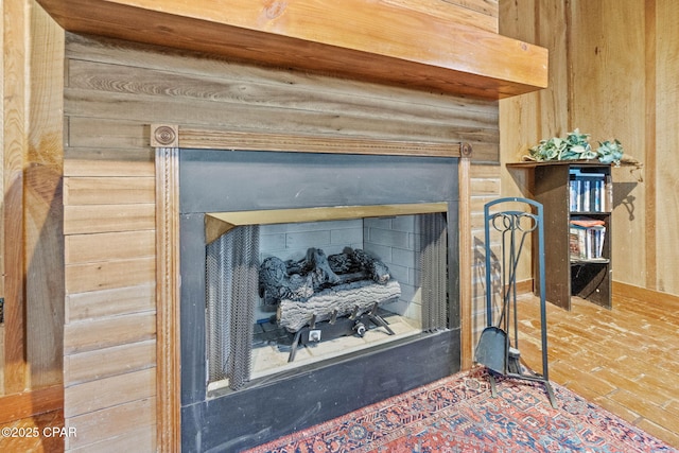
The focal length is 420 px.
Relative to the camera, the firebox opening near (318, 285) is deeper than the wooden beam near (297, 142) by 1.1 feet.
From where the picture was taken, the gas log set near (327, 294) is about 5.3 feet away.
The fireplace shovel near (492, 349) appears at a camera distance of 5.2 feet.
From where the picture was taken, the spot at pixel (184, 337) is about 4.1 feet away.
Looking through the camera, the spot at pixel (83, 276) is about 3.8 feet away.
